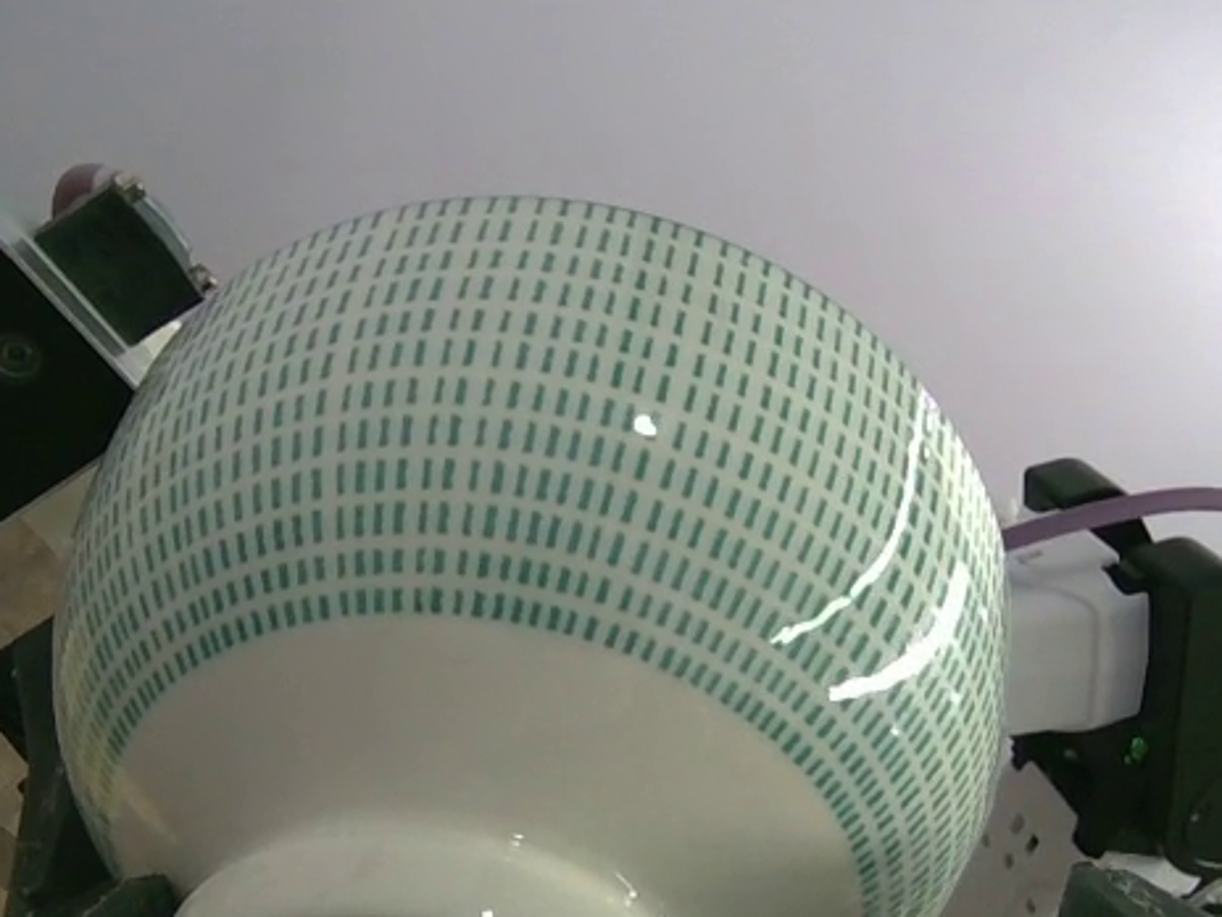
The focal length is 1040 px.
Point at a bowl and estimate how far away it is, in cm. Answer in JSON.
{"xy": [535, 612], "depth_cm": 7.7}
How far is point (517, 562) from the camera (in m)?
0.077
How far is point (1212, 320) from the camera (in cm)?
65.6
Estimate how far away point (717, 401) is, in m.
0.083
